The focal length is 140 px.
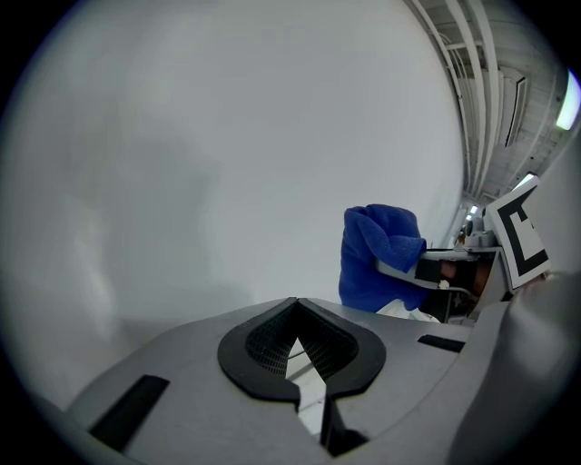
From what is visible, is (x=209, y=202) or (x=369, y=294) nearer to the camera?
(x=369, y=294)

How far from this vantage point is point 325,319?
7.4cm

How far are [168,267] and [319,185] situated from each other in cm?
43.8

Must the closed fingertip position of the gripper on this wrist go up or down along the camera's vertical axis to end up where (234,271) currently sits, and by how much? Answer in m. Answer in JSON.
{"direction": "down", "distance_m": 0.049}

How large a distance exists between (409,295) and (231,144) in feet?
1.25

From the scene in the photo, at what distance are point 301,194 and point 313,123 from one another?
189 millimetres

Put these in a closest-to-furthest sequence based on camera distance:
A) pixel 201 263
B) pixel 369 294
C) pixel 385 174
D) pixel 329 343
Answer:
pixel 329 343
pixel 369 294
pixel 201 263
pixel 385 174

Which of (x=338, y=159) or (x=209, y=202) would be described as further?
(x=338, y=159)

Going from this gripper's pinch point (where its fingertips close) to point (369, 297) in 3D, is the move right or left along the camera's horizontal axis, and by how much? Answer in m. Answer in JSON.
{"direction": "right", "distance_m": 0.080}

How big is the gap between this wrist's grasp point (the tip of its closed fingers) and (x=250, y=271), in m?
0.28

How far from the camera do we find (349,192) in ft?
1.34

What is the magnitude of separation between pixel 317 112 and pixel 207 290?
0.54 metres

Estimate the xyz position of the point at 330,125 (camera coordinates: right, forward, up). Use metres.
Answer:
(0.098, 0.310, 0.286)

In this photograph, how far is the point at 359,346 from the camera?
0.157 feet

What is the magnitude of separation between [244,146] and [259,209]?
14.4cm

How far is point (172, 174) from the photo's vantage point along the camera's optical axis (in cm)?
21.6

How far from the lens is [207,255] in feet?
0.96

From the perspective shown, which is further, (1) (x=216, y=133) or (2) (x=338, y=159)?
(2) (x=338, y=159)

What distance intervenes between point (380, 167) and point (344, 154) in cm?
19.7

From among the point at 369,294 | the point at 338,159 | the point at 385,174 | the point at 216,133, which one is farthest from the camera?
the point at 385,174

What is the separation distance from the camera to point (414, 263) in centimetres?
9.7

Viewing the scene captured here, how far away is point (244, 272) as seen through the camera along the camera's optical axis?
0.34 metres

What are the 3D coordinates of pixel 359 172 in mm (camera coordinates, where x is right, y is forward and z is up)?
(214, 405, 196)

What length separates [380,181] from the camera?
1.510 ft

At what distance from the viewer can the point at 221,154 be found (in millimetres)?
245

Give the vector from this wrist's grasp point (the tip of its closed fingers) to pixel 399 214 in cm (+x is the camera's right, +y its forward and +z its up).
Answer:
(11.8, 3.1, 7.4)

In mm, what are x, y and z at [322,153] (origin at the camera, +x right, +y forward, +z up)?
(75, 334, 211)
